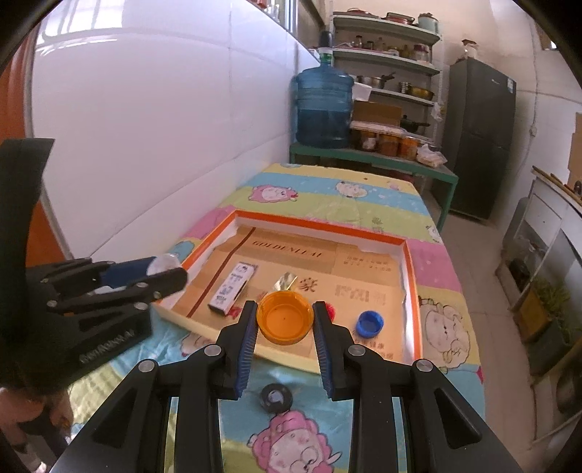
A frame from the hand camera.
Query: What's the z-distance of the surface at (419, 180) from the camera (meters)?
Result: 1.761
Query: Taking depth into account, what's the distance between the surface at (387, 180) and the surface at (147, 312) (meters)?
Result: 0.734
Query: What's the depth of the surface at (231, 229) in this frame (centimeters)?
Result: 38.6
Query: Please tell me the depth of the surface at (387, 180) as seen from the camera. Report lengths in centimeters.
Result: 65.5
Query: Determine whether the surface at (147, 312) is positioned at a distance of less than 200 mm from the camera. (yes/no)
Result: Yes
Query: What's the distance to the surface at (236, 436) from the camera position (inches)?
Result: 5.6
